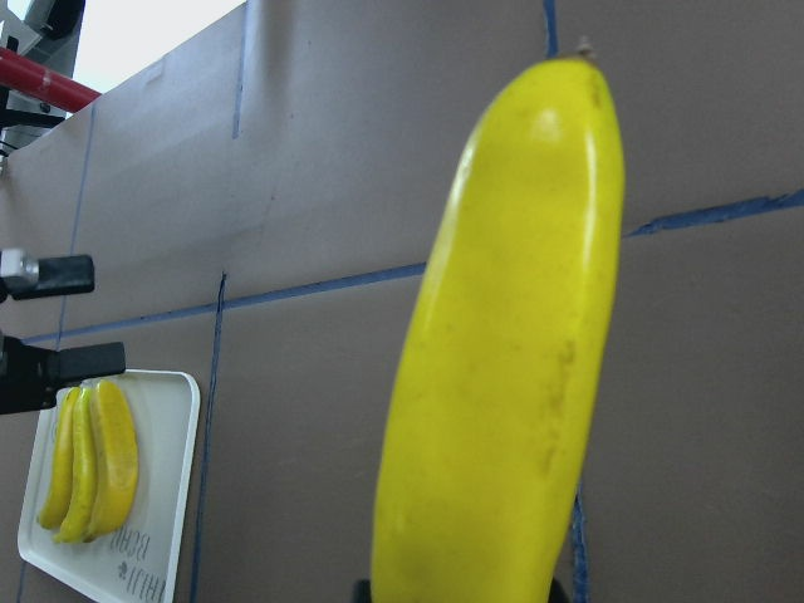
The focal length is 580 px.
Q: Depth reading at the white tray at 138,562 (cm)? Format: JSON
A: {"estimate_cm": 64.3}
